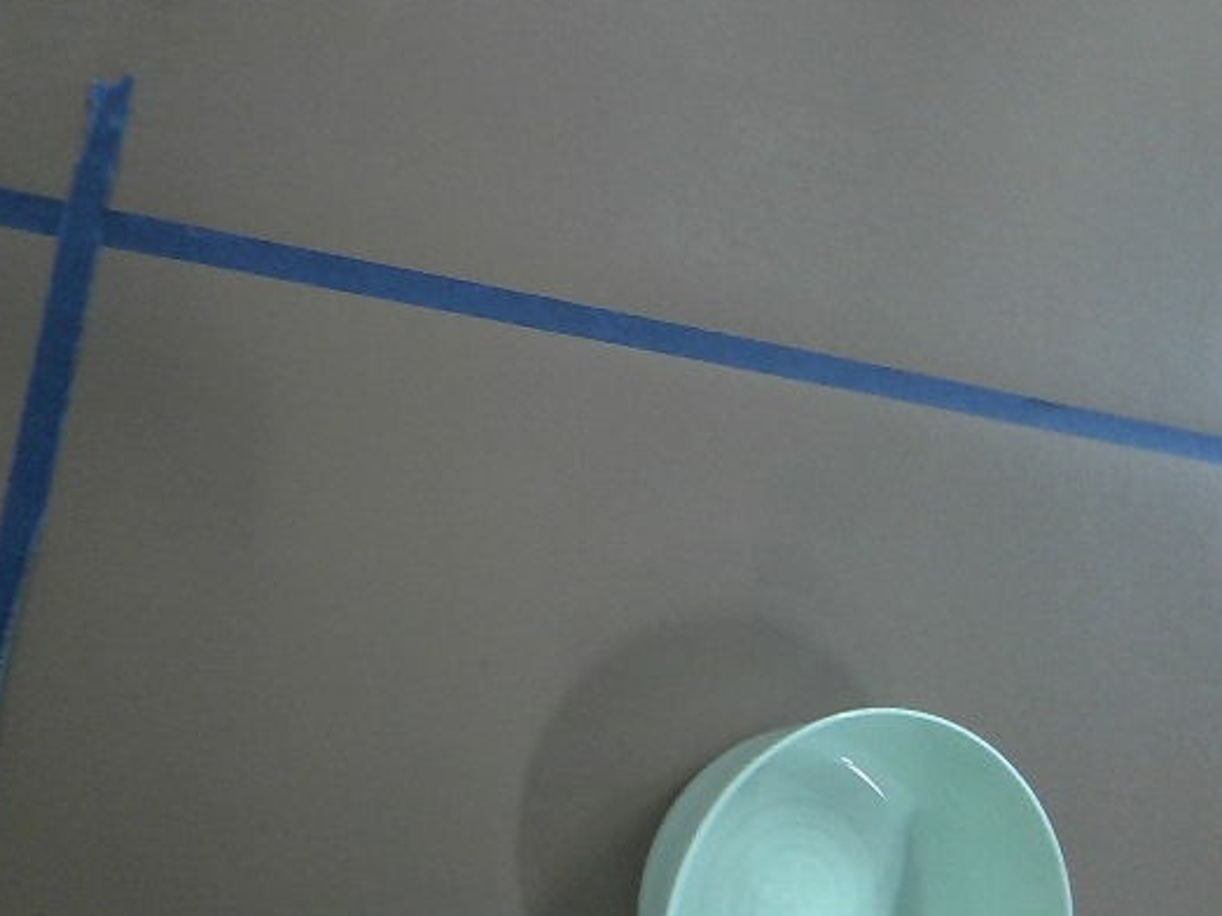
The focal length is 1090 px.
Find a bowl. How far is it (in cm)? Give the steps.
Location: (861, 861)
Edge pixels: (648, 859), (1061, 859)
Apparent size = 1061 − 648 = 413 px
Real size ≈ 10.6 cm
Depth = focal length × real size / apparent size = 1090 × 10.6 / 413 = 28.0 cm
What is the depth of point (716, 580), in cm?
28.5
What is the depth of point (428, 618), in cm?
26.4
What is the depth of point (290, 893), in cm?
25.1
